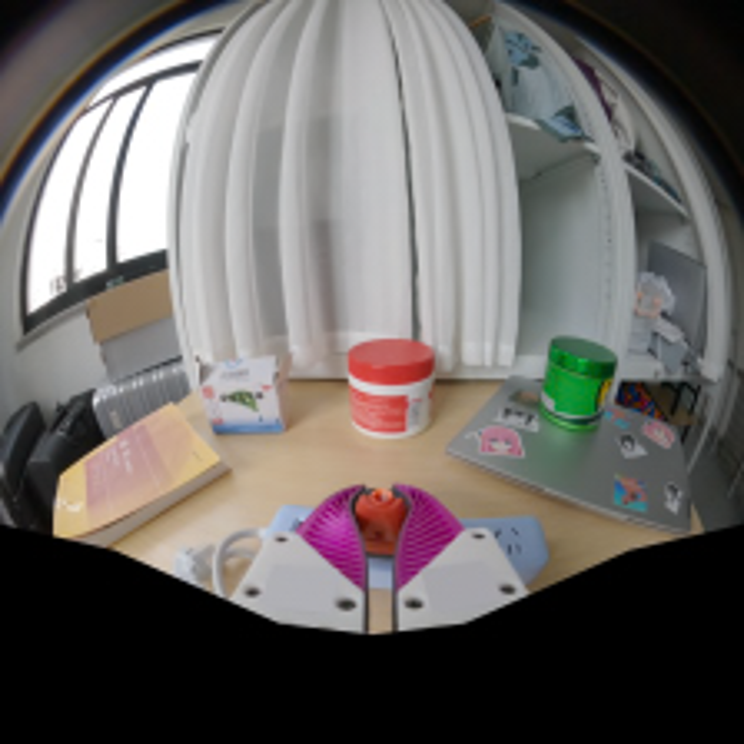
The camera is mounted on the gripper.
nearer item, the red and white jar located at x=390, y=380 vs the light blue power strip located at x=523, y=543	the light blue power strip
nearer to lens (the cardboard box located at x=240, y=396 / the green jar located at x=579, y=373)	the green jar
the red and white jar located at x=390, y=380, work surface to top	8.8 cm
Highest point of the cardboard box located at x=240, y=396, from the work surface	8.4 cm
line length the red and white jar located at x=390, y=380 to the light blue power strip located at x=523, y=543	19.2 cm
